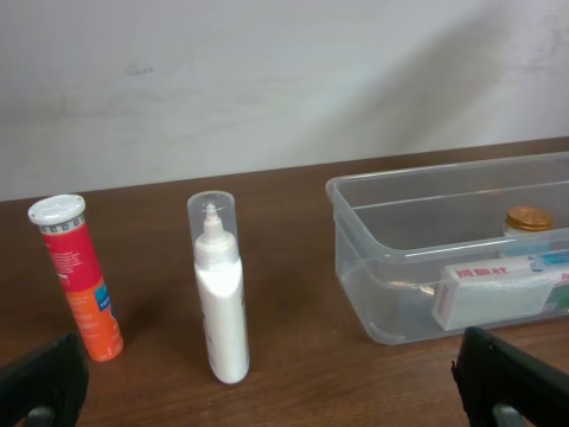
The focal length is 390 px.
Measured in 3D, the distance from the point at (449, 290) to the point at (254, 63) is 42.5 centimetres.
Measured from the camera, the farther of the point at (254, 63) and the point at (396, 316) is the point at (254, 63).
Along the camera's viewing axis, the point at (353, 36) is 57.9 centimetres out.
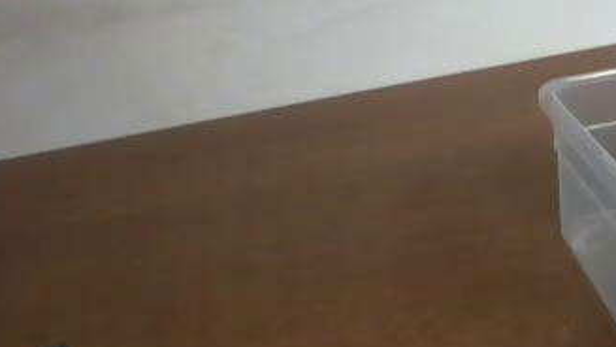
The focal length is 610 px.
Measured in 3D, the distance from the point at (372, 217) to the point at (298, 215) is 5.7 centimetres.
Measured from the camera, the farther of the point at (298, 215) and the point at (153, 82) is the point at (153, 82).
Along the camera's viewing axis, the point at (64, 251) is 48.6 centimetres out.
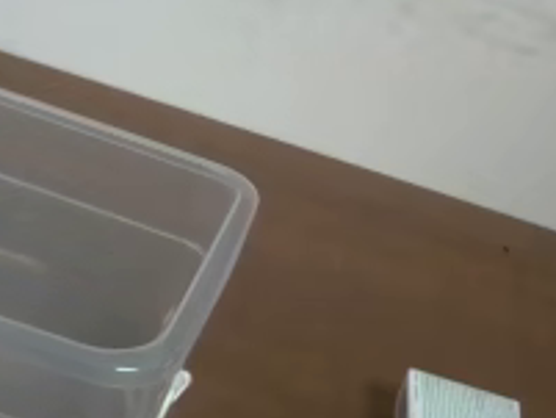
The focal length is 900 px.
Measured in 3D, the distance from the point at (311, 1) to the point at (518, 189) is 19.8 centimetres.
Measured from the camera, the farther of the point at (128, 361) and the point at (518, 189) is the point at (518, 189).
Along the camera's viewing axis, the point at (42, 120) is 34.5 centimetres out.
